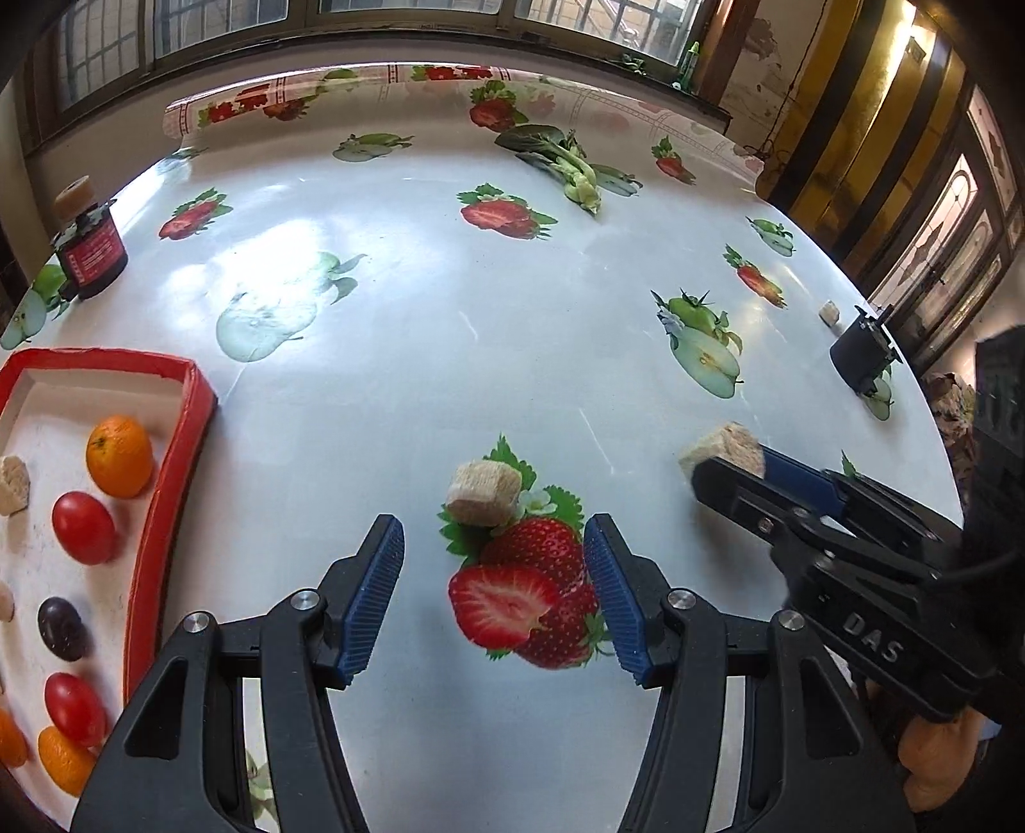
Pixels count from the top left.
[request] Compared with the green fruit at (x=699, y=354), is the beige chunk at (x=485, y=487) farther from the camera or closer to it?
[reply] closer
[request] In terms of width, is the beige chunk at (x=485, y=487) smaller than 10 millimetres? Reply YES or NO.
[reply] NO
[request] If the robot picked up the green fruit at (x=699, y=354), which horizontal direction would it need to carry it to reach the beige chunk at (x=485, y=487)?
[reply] left
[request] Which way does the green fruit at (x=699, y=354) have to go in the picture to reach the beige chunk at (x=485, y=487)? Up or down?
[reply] down
